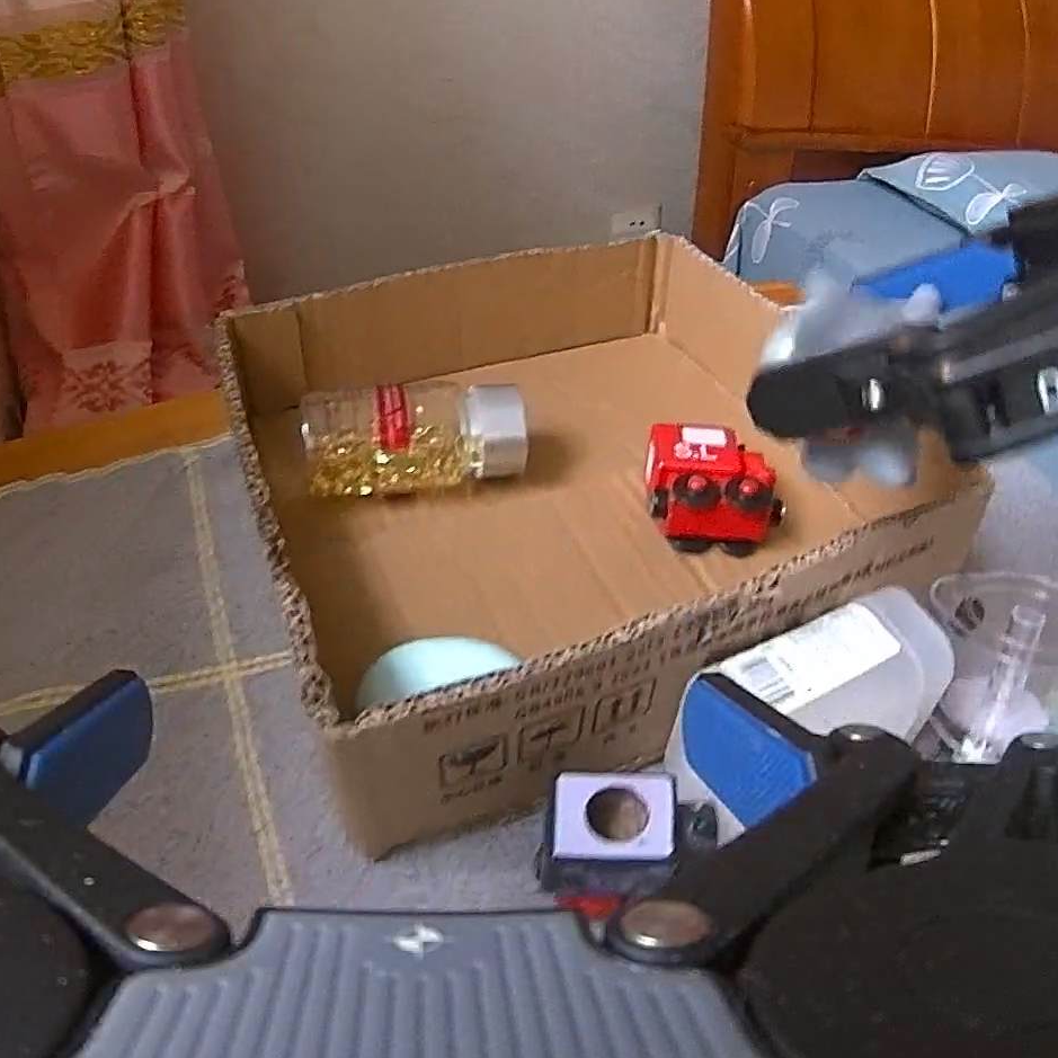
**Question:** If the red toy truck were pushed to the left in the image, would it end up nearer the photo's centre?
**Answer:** Yes

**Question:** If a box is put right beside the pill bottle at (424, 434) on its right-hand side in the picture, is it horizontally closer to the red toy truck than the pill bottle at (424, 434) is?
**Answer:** Yes

